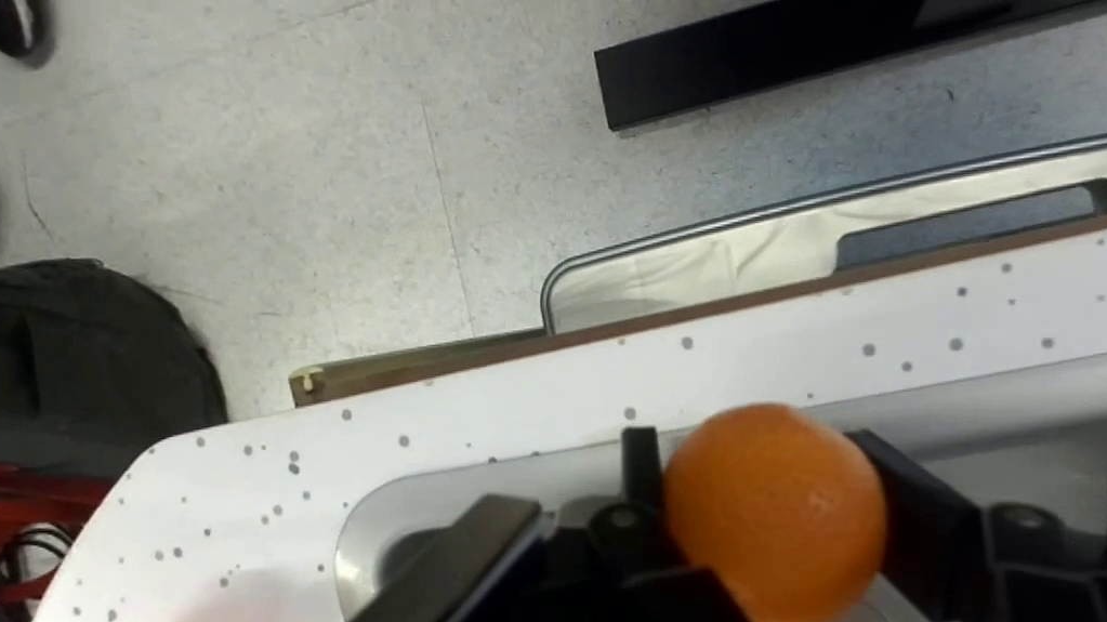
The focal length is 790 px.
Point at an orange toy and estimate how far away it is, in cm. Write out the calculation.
Location: (772, 485)
Opposite edges: (698, 428), (863, 593)
Size in the image = √((863 − 698)² + (593 − 428)²) = 233 px
Actual size ≈ 4.1 cm
Depth = focal length × actual size ÷ size in the image = 790 × 4.1 ÷ 233 = 13.9 cm
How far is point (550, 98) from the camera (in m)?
0.769
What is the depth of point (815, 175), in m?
0.729
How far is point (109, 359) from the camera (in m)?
0.765
